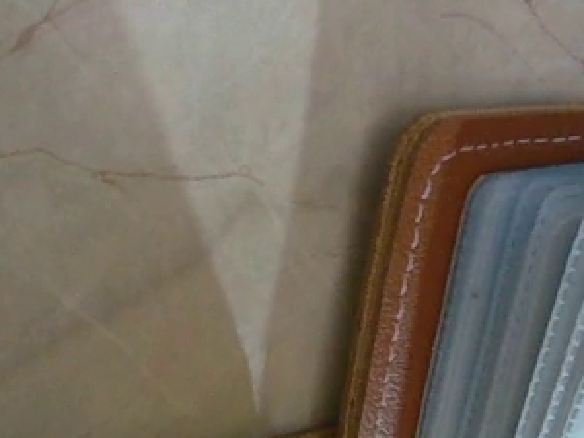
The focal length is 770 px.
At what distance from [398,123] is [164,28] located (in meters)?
0.03

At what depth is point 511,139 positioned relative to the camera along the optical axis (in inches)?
3.35

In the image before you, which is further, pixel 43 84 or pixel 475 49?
pixel 475 49

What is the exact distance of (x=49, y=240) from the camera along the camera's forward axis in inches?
2.66

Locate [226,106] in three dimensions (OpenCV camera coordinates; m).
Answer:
(-0.006, -0.011, 0.072)

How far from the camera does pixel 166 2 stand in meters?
0.06

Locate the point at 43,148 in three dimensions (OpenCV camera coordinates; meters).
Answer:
(-0.021, -0.006, 0.064)

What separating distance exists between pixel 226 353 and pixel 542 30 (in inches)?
2.05

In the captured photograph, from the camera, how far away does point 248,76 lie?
0.234 ft

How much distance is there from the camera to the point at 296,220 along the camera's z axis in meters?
0.08

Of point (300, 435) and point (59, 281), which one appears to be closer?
point (59, 281)

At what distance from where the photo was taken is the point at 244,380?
0.09 metres

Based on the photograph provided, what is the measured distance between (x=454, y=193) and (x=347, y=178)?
12mm

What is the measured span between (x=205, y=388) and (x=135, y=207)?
25 millimetres

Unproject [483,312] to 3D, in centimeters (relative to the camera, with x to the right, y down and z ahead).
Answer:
(2.2, 1.1, 9.0)

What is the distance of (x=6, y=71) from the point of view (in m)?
0.06

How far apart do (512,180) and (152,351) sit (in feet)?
0.14

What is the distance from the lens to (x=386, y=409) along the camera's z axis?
0.302ft

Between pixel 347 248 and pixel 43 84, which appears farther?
pixel 347 248

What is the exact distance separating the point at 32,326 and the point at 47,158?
1.6 cm

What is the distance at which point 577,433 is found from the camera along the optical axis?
0.10m
